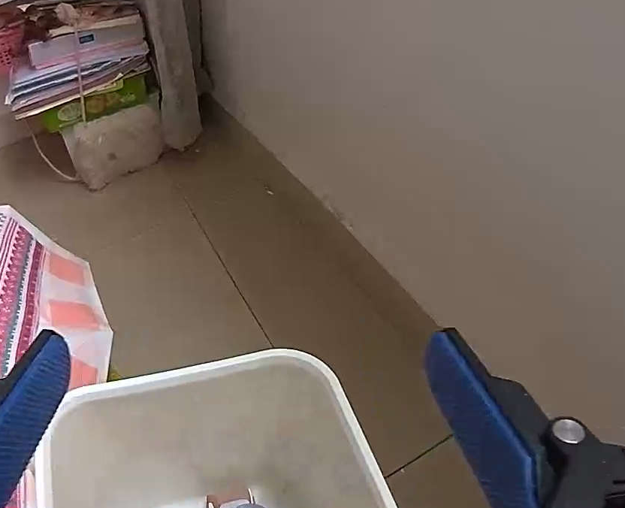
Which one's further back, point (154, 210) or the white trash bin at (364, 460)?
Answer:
point (154, 210)
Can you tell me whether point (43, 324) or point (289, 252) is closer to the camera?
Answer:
point (43, 324)
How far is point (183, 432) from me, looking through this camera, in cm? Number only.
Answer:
36.2
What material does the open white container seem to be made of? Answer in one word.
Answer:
Plastic
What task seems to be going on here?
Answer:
The gripper seems to be placing something into, or taking something out of, an open white container.
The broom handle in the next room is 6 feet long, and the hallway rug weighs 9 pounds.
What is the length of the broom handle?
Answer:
6 feet
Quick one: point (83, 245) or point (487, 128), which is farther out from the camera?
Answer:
point (83, 245)
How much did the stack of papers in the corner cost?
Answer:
Can't tell from the photo
